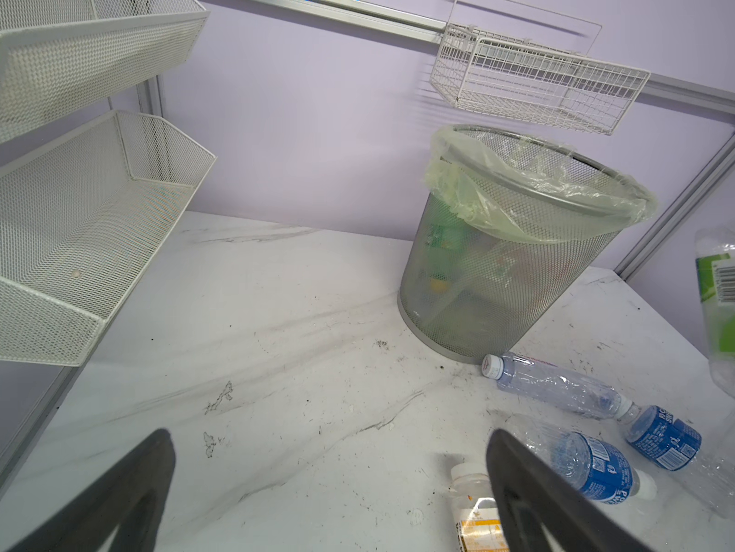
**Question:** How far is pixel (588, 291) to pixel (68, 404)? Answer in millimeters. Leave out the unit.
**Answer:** 993

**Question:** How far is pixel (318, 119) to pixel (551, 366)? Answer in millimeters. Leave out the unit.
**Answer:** 567

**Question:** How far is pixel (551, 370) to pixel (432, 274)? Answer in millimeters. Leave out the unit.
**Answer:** 216

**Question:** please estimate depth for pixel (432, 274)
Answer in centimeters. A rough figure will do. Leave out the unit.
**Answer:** 49

